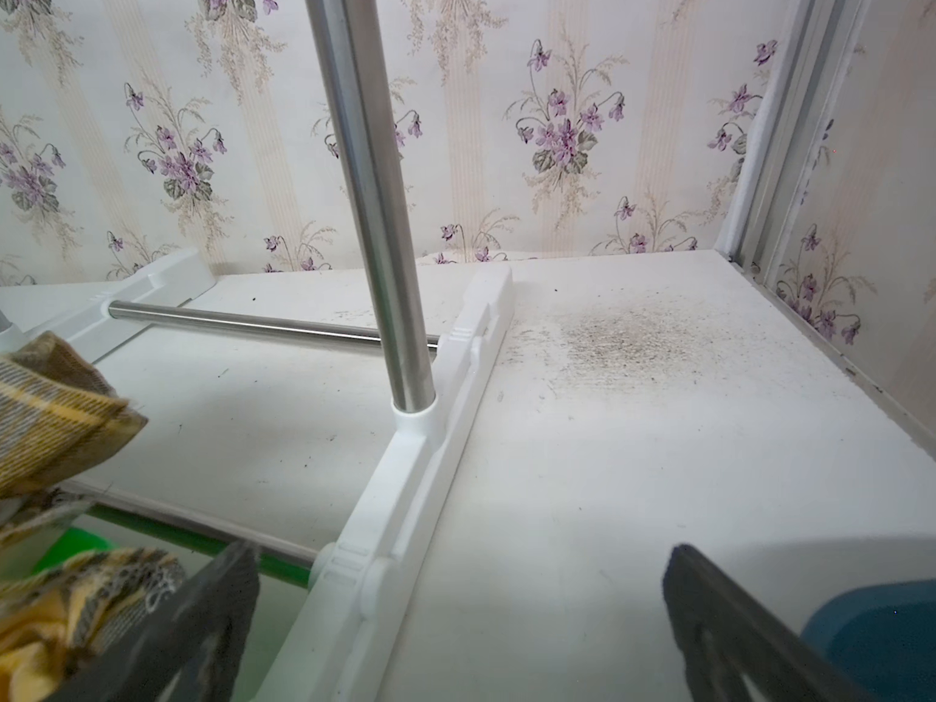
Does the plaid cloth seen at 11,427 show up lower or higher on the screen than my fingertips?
higher
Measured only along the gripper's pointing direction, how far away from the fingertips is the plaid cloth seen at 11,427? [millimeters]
32 millimeters
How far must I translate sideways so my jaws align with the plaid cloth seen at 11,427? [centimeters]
13 centimeters left
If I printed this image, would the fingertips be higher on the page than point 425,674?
yes
